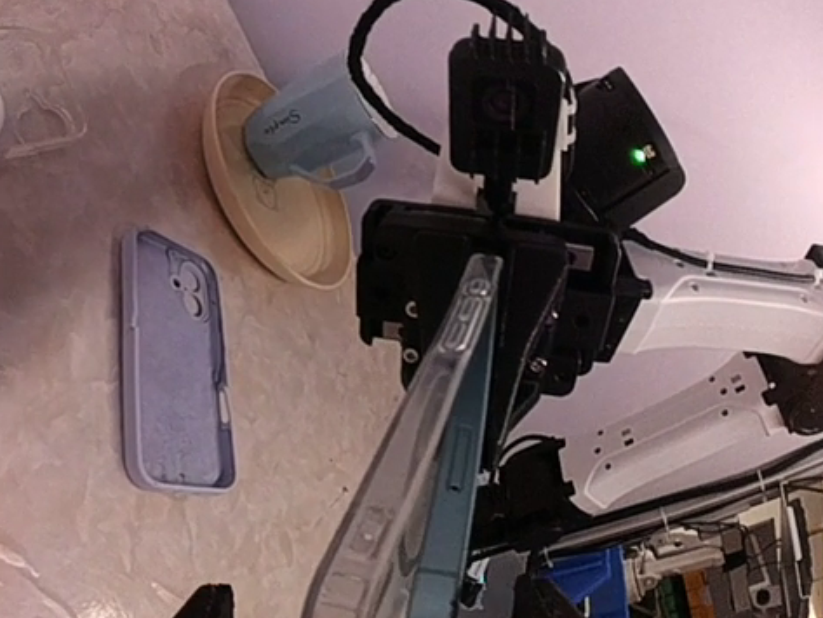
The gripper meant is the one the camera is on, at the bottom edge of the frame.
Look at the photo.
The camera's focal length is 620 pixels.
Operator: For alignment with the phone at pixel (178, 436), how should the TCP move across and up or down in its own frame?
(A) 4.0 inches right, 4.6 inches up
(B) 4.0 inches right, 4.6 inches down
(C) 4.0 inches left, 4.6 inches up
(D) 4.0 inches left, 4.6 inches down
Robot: D
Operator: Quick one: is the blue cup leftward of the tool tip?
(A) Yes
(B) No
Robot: A
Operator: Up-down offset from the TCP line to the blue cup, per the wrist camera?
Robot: 0.2 inches up
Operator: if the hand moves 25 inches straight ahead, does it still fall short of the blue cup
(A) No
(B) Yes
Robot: A
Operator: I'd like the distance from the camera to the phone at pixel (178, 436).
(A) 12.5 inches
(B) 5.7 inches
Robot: A
